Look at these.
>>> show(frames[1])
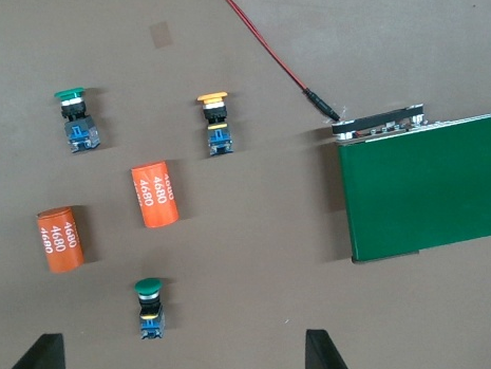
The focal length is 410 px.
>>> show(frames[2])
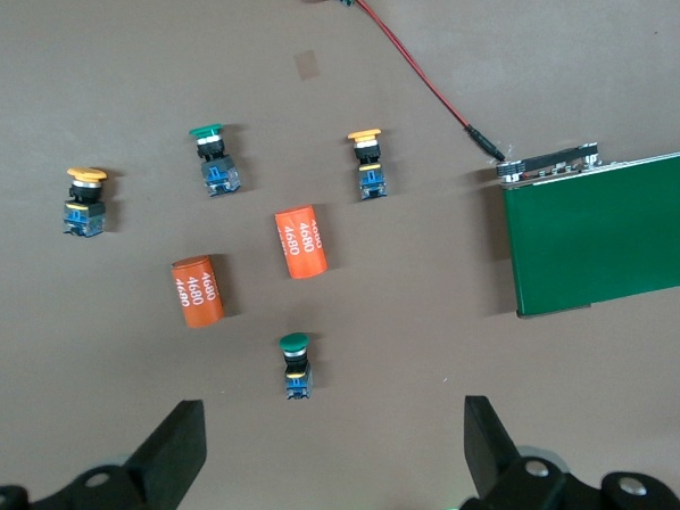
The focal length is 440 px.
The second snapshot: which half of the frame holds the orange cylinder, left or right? Left
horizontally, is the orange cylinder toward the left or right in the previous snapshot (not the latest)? Left
